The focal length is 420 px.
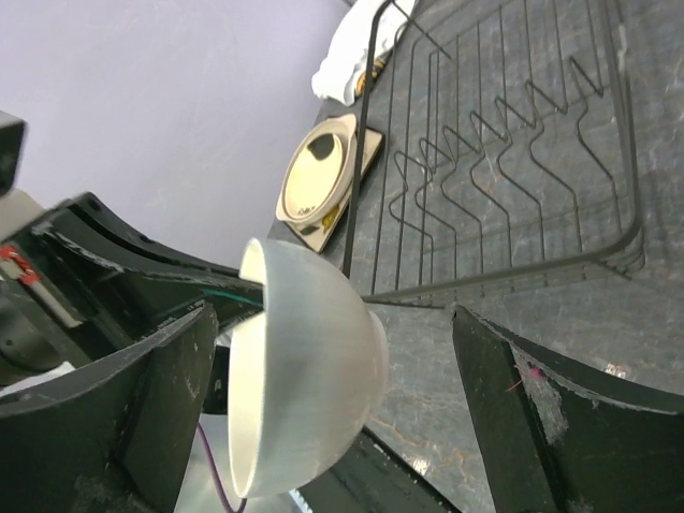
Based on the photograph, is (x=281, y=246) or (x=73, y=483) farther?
(x=281, y=246)

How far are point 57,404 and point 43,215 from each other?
18.4 cm

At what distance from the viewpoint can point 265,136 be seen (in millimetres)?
871

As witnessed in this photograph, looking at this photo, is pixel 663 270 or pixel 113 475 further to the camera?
pixel 663 270

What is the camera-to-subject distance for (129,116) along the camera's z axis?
0.73m

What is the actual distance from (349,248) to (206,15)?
613 millimetres

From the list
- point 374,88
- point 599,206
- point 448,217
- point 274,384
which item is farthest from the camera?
point 374,88

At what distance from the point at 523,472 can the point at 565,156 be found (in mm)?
377

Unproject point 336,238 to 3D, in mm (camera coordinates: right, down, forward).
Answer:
(-8, -27, 648)

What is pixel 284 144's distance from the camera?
89.7 centimetres

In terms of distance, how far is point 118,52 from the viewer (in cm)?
70.4

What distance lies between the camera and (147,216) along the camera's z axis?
0.78 m

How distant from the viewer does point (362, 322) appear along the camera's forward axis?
0.596 feet

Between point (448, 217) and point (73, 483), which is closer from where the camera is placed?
point (73, 483)

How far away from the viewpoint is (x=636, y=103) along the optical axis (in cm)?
36.2

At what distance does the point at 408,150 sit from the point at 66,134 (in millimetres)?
562

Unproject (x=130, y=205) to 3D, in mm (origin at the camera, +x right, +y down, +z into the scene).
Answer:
(-385, -93, 758)

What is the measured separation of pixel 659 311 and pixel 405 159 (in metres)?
0.35

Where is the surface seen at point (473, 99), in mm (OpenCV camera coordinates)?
(162, -195, 518)

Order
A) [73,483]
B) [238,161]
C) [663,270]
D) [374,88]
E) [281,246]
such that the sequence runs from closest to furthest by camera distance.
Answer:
[73,483], [281,246], [663,270], [374,88], [238,161]

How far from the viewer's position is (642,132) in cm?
34.9

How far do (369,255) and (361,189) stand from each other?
0.12 metres

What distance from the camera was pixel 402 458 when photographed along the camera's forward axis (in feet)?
1.40
